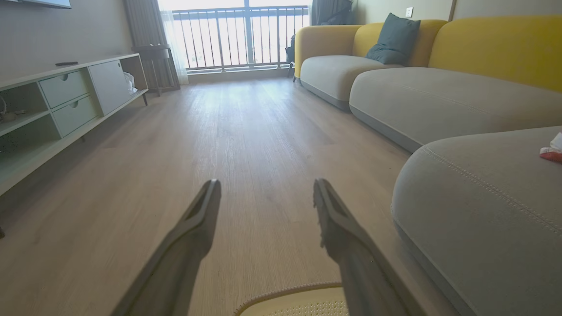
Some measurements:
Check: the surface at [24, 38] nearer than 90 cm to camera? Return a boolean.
false
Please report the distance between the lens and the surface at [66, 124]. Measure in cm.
I'd say 118.2 cm.
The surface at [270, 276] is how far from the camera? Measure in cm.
Depth: 66.9 cm.
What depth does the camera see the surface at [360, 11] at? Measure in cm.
Depth: 296.2 cm.
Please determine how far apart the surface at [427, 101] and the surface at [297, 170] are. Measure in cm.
That's roughly 66.7 cm.
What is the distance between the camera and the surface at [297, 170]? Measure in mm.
It's roughly 1176 mm from the lens.
